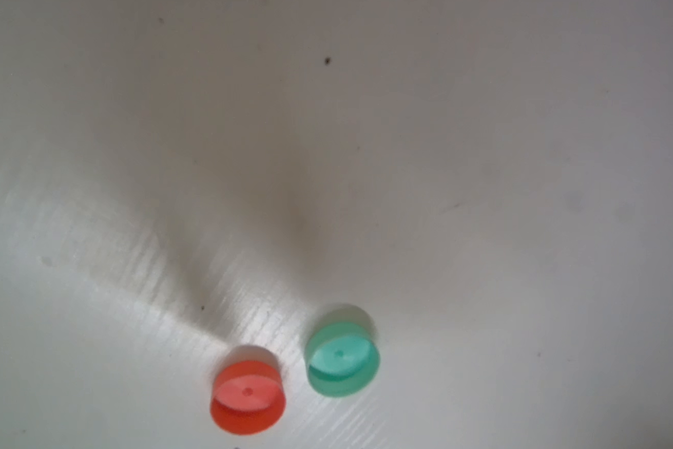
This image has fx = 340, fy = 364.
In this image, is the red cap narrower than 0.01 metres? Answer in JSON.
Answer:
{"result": false}
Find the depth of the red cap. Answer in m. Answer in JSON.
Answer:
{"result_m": 0.124}
